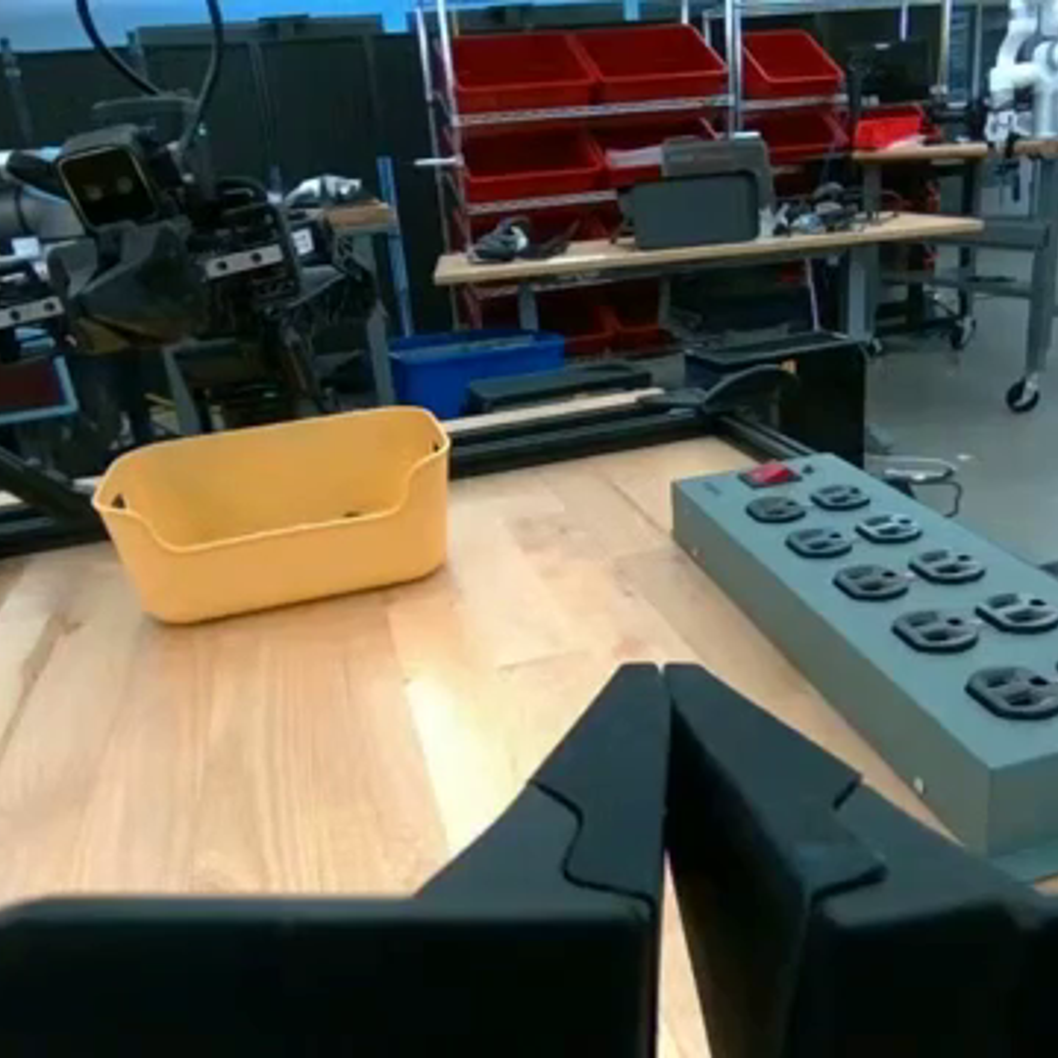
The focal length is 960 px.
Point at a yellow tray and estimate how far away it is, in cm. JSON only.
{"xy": [227, 512], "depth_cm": 62.2}
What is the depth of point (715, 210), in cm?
294.5
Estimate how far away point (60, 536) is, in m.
0.682
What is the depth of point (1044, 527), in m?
2.525
